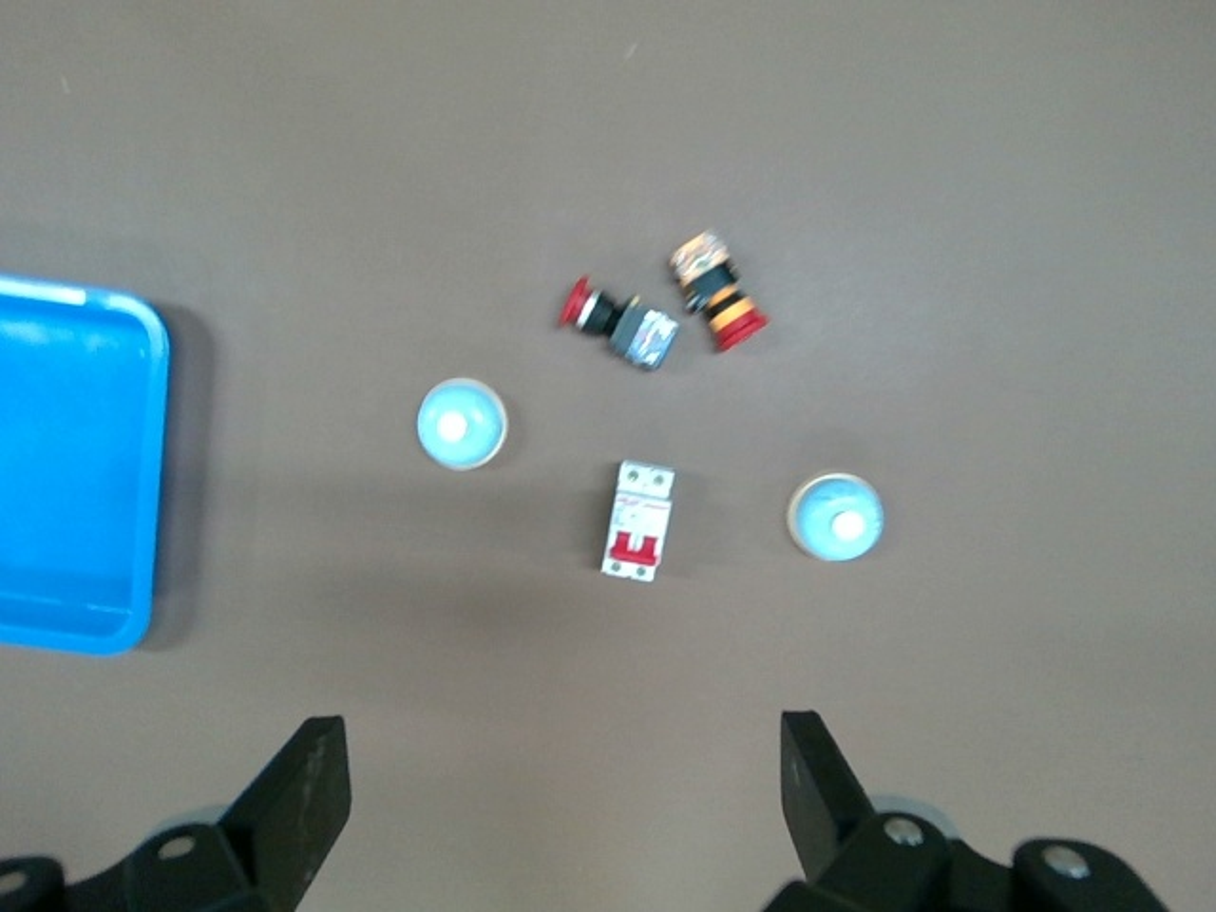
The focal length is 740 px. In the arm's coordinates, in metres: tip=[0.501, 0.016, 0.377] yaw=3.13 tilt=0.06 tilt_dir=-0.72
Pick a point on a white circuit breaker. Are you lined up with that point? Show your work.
White circuit breaker: pixel (641, 523)
Where the gripper would land: (612, 511)
Gap right in the picture ≈ 0.019 m
Gap up in the picture ≈ -0.008 m
Picture right, in the arm's axes = (cos(yaw), sin(yaw)) = (cos(3.13), sin(3.13)) = (-1.000, 0.012)
Picture up, in the arm's axes = (-sin(yaw), cos(yaw)) = (-0.012, -1.000)
Move = gap right · picture right + gap up · picture up = 0.019 · (-1.000, 0.012) + (-0.008) · (-0.012, -1.000) = (-0.019, 0.008) m
New position = tip + move = (0.501, 0.016) + (-0.019, 0.008) = (0.482, 0.024) m
Distance to move = √((-0.019)² + 0.008²) = 0.021 m
Lined up (within 0.02 m)? 0.021 ≥ 0.02, so no
